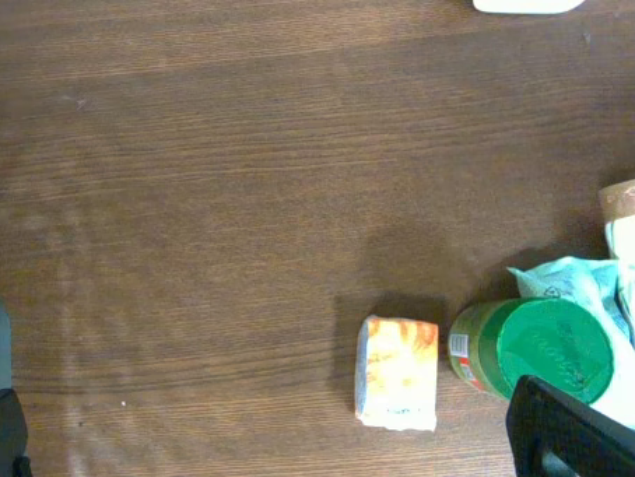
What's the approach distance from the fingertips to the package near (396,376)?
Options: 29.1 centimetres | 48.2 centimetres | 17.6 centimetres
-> 17.6 centimetres
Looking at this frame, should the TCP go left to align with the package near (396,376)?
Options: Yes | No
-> No
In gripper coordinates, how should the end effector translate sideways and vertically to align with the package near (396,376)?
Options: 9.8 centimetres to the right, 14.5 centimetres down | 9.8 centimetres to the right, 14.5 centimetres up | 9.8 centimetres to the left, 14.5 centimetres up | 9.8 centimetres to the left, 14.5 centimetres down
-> 9.8 centimetres to the right, 14.5 centimetres down
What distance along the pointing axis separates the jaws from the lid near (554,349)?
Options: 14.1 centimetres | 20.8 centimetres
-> 14.1 centimetres
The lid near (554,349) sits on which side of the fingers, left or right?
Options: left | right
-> right
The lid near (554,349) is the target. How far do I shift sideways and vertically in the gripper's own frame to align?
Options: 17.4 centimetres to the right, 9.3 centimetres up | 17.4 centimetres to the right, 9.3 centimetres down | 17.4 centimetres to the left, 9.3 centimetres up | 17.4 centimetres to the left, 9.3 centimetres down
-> 17.4 centimetres to the right, 9.3 centimetres down
